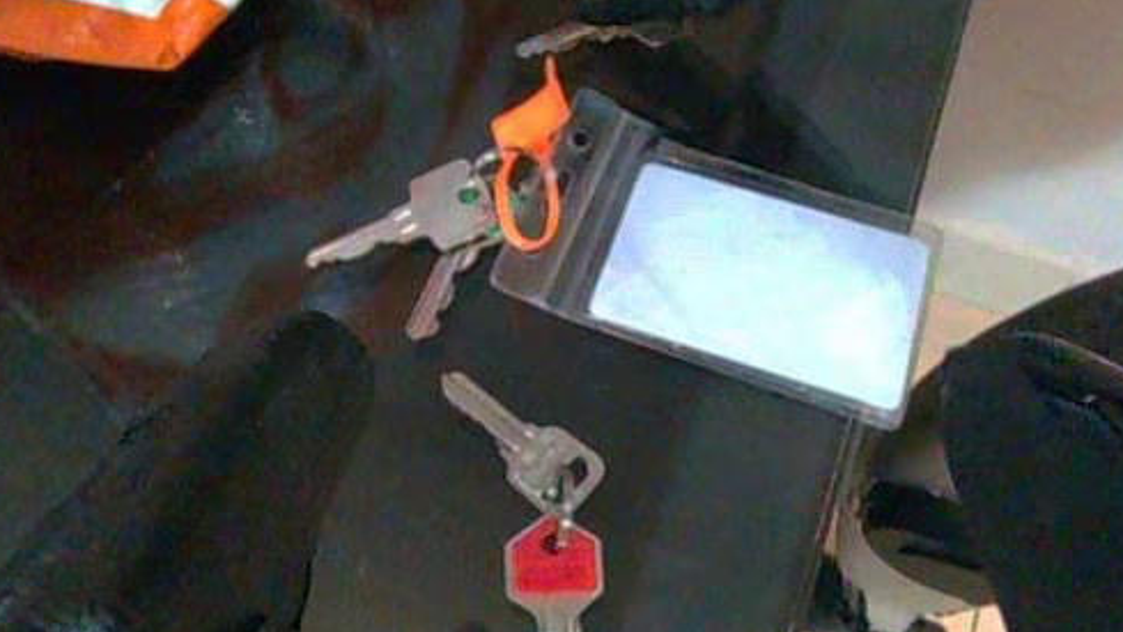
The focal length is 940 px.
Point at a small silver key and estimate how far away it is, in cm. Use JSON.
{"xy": [554, 469], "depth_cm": 22.6}
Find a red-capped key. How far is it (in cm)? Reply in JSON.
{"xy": [554, 580], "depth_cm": 21.4}
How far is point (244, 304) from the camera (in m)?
0.254
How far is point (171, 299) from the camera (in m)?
0.255
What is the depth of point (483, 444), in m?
0.234
